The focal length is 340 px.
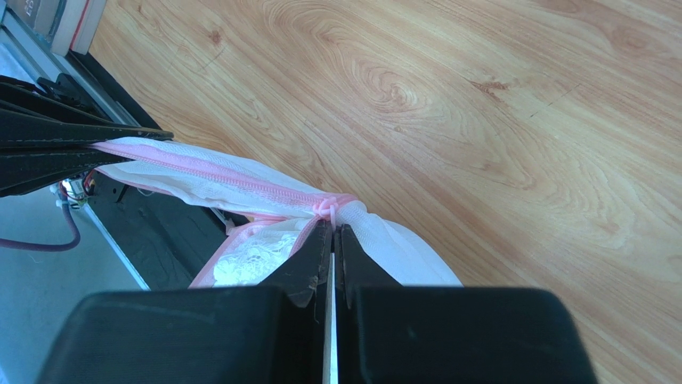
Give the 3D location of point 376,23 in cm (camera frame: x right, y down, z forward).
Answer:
(3.1, -12.9, 26.4)

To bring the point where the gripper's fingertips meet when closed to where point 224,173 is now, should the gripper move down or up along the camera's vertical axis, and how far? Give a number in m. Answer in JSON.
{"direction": "up", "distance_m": 0.025}

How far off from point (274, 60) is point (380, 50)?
99 mm

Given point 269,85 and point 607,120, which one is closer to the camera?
point 607,120

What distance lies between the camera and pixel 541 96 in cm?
21.5

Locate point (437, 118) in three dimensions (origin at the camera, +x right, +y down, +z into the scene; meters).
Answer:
(0.072, -0.051, 0.244)

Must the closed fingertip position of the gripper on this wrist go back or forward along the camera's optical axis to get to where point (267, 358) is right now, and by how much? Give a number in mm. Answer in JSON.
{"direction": "back", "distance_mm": 117}

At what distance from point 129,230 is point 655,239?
1.510ft

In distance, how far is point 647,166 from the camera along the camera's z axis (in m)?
0.19

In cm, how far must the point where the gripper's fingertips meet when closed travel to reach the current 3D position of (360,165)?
12.7

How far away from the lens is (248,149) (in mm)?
320

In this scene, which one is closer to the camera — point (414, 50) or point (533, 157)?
point (533, 157)

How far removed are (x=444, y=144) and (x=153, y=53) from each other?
335 mm

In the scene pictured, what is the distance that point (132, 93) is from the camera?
1.302 feet

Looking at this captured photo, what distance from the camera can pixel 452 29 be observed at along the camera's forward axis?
0.24m

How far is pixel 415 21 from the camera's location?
0.822 ft

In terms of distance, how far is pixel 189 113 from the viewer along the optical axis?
35.5 centimetres

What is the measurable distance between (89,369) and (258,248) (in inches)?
4.76

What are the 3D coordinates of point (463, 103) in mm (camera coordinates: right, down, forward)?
(88, -60, 236)

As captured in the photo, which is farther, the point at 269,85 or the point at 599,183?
the point at 269,85

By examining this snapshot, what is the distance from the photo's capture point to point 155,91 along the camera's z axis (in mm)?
379

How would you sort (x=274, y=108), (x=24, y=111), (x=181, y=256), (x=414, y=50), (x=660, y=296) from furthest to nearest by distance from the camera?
(x=181, y=256)
(x=274, y=108)
(x=414, y=50)
(x=660, y=296)
(x=24, y=111)

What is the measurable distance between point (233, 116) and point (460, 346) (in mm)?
328

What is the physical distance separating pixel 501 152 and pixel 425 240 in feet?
0.26

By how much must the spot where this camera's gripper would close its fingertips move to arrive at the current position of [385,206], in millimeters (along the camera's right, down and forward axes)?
(38, -5, 111)

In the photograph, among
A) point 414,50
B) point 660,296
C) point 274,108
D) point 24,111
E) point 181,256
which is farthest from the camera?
point 181,256

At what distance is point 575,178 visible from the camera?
0.21 meters
